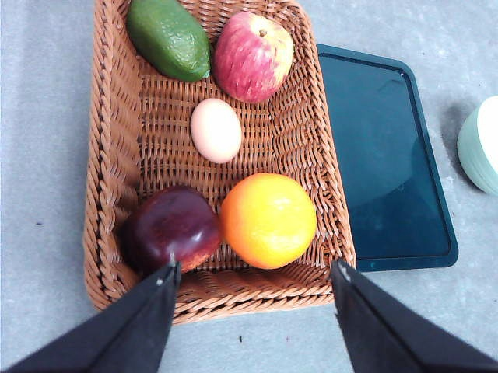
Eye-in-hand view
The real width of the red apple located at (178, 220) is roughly 2.6 in.
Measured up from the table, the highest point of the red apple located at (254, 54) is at 3.2 in.
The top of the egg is 2.0 in above the table.
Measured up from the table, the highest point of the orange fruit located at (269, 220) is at 2.9 in.
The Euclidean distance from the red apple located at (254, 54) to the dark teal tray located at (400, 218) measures 9.5 in.
